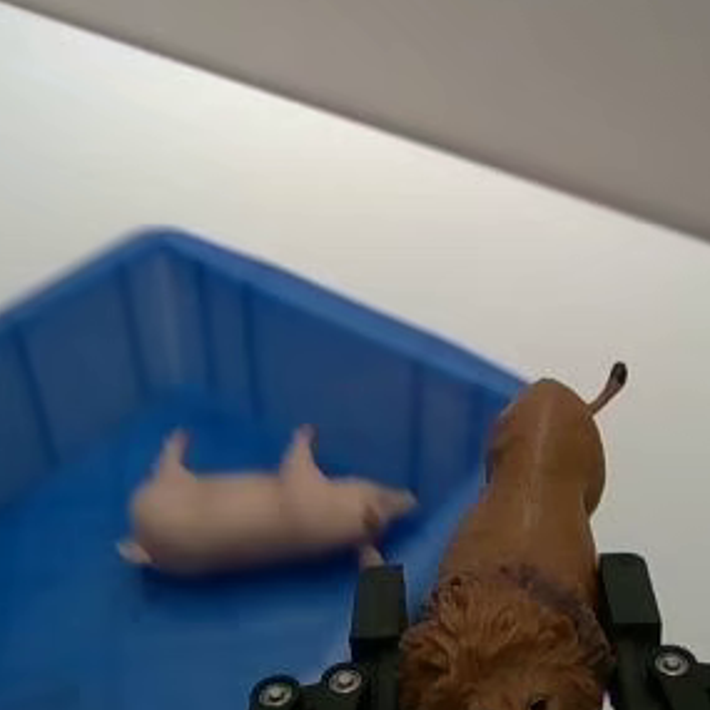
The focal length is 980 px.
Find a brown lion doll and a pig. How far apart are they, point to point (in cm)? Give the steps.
Brown lion doll: at (514, 569), depth ~ 15.4 cm
Pig: at (262, 516), depth ~ 32.4 cm
Difference in the image plane ~ 7.9 cm
Depth difference = 32.4 - 15.4 = 17.0 cm
Total distance = sqrt(difference in the image plane**2 + depth difference**2) = sqrt(7.9**2 + 17.0**2) = 18.7 cm
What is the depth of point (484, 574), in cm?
15.3
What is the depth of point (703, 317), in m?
0.475
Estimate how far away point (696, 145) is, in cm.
51.2
